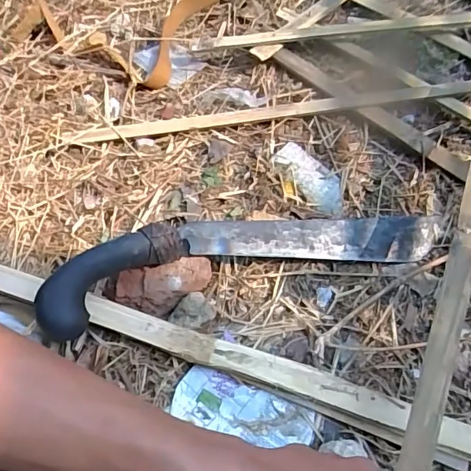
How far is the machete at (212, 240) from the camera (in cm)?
44.0
